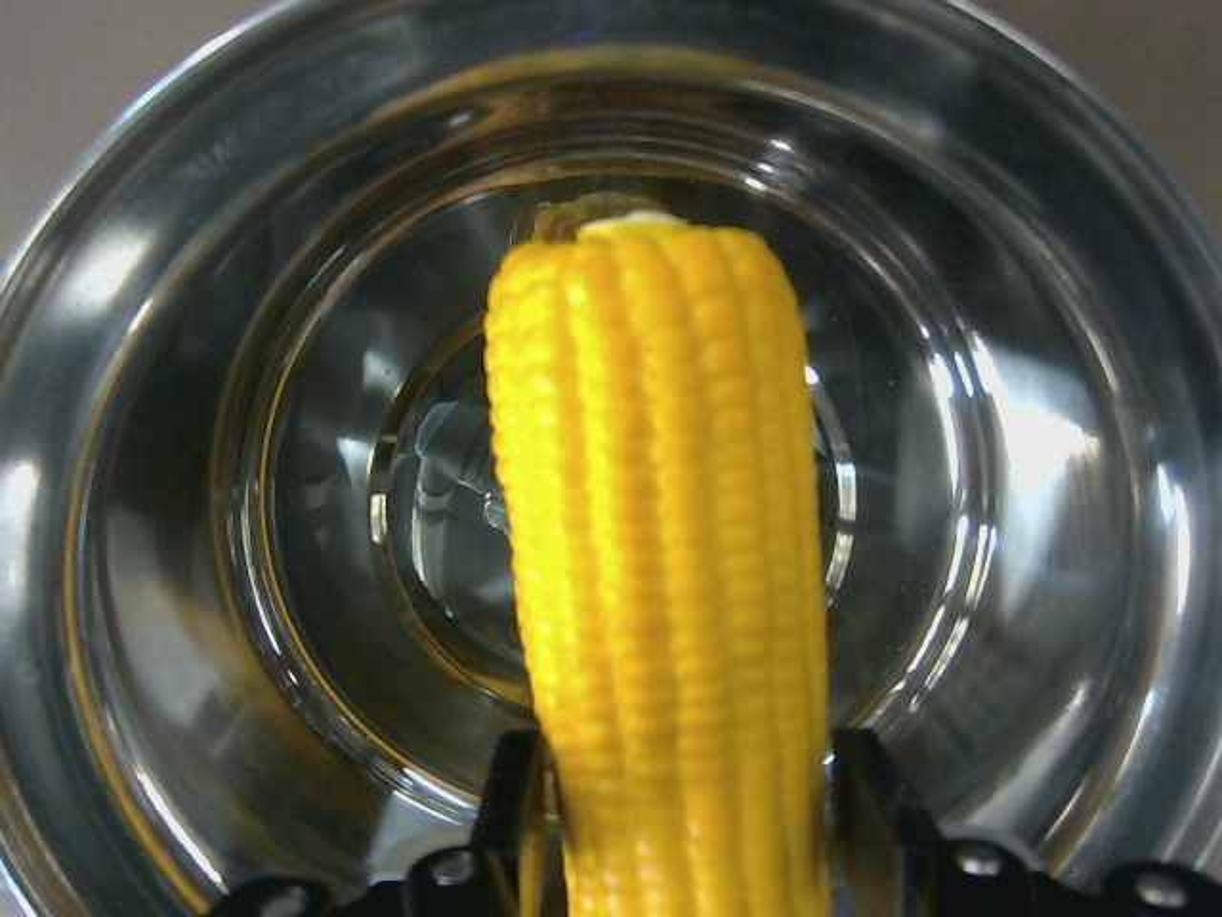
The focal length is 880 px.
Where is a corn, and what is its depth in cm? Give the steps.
Position in the image: (646, 342)
Endpoints: (517, 581), (818, 559)
Size in the image = √((818 - 517)² + (581 - 559)²) = 302 px
True size ≈ 5.1 cm
Depth = focal length × true size / size in the image = 880 × 5.1 / 302 = 14.9 cm
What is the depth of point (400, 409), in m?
0.23
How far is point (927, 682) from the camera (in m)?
0.24
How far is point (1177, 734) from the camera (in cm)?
17.6
